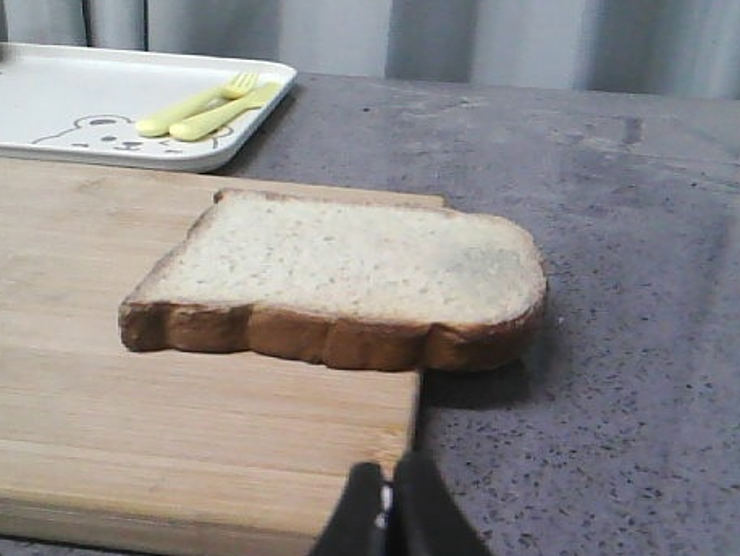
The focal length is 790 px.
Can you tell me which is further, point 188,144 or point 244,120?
point 244,120

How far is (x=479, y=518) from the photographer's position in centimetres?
21.9

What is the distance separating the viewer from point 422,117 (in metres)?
0.603

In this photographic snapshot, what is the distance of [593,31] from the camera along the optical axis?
27.58 inches

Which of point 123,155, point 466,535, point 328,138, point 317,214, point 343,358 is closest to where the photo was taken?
point 466,535

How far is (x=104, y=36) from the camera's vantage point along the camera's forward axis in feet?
2.442

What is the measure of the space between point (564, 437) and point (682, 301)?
0.407ft

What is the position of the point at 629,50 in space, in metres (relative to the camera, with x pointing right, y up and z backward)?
(0.233, 0.204, -0.721)

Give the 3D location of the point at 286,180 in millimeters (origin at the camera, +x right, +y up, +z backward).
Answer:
(-48, 57, -464)

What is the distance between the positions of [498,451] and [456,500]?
0.027m

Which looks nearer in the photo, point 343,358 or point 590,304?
point 343,358

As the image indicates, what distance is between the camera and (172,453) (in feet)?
0.703

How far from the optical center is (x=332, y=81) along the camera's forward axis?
0.693 meters

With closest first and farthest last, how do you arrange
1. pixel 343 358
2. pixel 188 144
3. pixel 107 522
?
pixel 107 522, pixel 343 358, pixel 188 144

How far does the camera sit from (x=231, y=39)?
771 millimetres

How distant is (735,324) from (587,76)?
0.442 m

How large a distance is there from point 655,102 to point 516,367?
46.7cm

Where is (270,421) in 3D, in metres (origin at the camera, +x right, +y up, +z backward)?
(-0.029, -0.041, -0.229)

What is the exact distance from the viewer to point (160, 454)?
21.4 cm

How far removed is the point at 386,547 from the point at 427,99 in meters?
0.596

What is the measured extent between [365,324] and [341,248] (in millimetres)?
57

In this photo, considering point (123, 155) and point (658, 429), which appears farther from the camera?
point (123, 155)

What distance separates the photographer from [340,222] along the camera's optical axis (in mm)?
321
